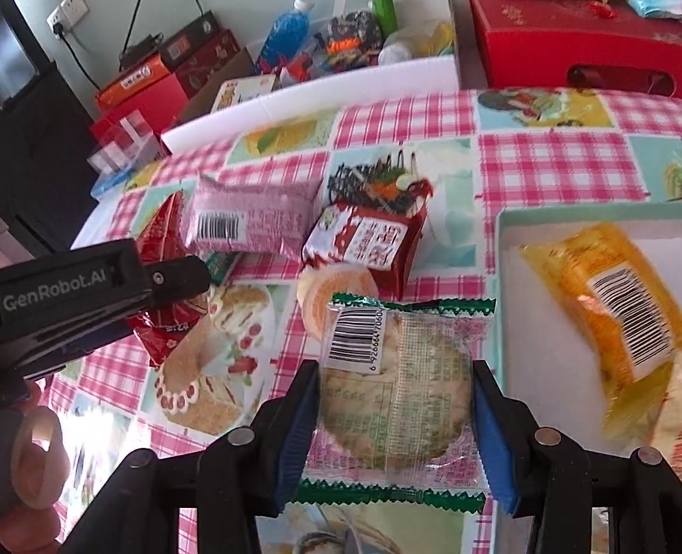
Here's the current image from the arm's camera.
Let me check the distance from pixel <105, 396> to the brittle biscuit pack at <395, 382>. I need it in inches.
11.4 inches
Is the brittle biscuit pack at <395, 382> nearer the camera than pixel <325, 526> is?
yes
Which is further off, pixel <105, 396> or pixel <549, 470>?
pixel <105, 396>
